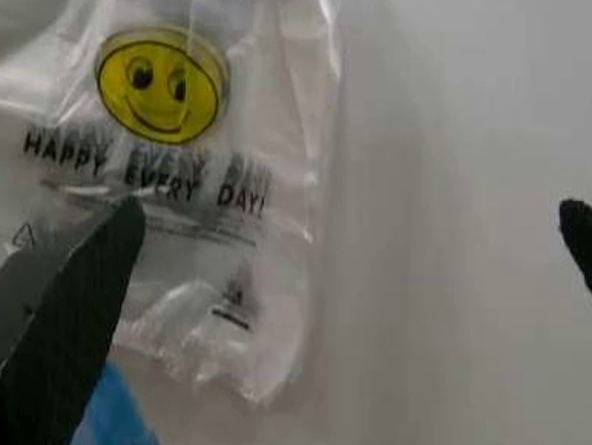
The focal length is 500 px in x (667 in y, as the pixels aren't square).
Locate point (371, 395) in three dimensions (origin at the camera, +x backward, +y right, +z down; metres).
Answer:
(-0.457, 0.070, 0.118)

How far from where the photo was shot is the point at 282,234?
38.2 cm

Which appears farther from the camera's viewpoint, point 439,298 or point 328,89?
point 439,298

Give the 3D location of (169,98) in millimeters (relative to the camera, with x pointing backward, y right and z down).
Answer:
(-410, -104, -76)

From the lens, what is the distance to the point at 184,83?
0.408 meters

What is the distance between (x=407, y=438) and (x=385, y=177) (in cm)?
18.1

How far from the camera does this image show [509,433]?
0.442m

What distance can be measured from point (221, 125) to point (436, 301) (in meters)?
0.217

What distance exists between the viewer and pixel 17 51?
409 mm

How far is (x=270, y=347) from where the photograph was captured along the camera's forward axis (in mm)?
392

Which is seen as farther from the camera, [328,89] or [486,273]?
[486,273]

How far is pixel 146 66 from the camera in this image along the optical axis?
16.05 inches

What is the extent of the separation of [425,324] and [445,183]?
0.095 meters

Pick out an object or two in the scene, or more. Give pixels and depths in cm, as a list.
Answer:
- garbage bag (141, 125): 41.1 cm

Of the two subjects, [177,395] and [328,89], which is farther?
[177,395]

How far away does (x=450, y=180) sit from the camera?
0.419 m

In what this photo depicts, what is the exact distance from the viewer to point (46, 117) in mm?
413

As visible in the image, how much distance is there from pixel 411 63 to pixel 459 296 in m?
0.155
